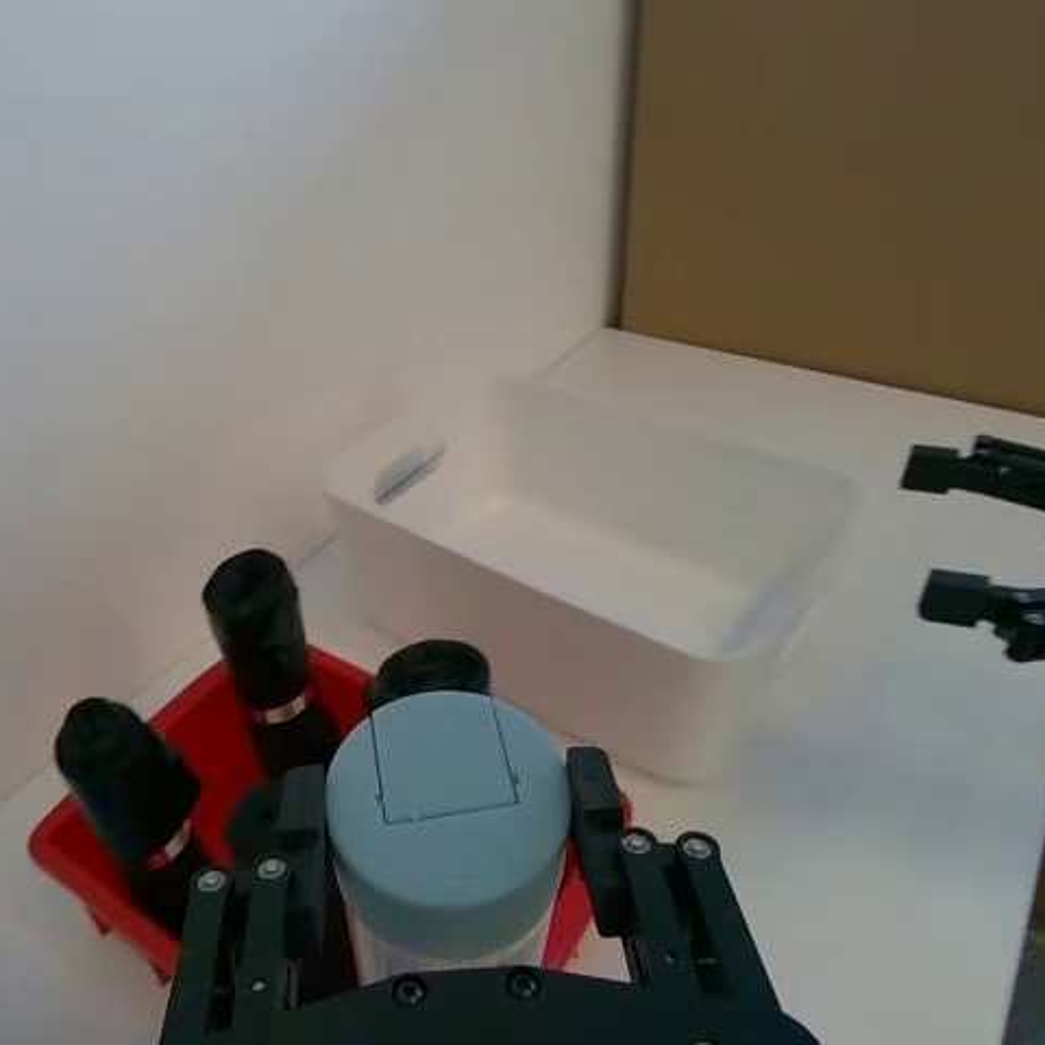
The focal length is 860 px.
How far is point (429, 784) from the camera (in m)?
0.176
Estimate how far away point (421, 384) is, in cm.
73.9
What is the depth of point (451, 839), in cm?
16.9
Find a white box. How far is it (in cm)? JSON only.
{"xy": [634, 567], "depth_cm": 63.2}
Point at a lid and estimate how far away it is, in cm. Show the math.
Location: (445, 784)
Edges: (329, 826), (567, 826)
Size in pixels = 567 - 329 = 238 px
Actual size ~ 4.7 cm
Distance from the camera = focal length * actual size / size in pixels = 860 * 4.7 / 238 = 17.0 cm
